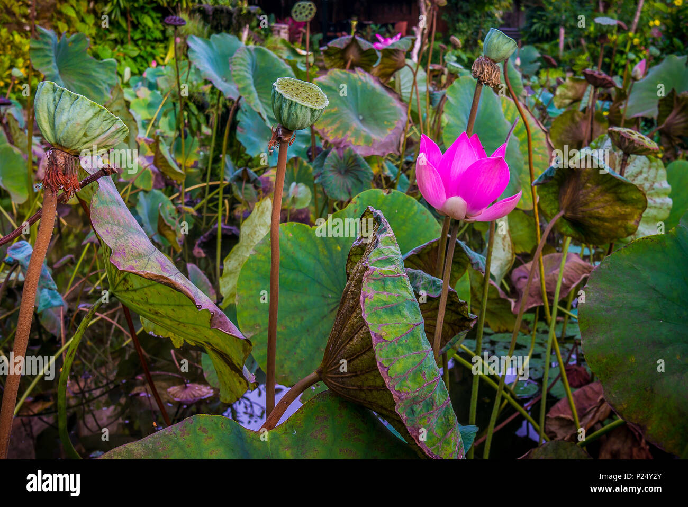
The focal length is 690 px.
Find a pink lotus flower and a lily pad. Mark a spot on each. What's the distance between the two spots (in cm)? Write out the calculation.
Pink lotus flower: pixel (463, 179), depth: about 95.1 cm
Lily pad: pixel (281, 442), depth: about 92.6 cm
Difference across the image: about 43.4 cm
Depth difference = 95.1 - 92.6 = 2.5 cm
Total distance = sqrt(difference across the image^2 + depth difference^2) = sqrt(43.4^2 + 2.5^2) = 43.5 cm
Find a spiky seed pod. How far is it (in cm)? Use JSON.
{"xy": [297, 103], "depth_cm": 87.8}
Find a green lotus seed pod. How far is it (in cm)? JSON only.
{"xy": [75, 121], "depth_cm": 78.5}
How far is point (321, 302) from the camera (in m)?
1.350
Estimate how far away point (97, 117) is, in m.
0.800
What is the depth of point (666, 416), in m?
1.127
